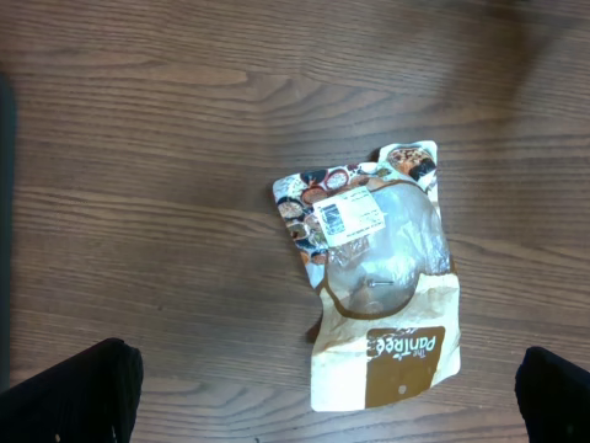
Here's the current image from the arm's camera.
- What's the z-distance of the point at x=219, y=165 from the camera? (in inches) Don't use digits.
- Fourteen inches
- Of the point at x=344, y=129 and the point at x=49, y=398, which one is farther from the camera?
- The point at x=344, y=129
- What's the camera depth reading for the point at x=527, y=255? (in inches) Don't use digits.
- Fourteen inches
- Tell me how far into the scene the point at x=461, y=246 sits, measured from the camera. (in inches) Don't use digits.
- Fourteen inches
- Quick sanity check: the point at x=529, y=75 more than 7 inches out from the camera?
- Yep
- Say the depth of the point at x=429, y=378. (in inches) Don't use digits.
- Thirteen inches
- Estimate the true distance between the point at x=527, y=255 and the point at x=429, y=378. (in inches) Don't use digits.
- Six inches
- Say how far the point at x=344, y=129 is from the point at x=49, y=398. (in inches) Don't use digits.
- Thirteen inches
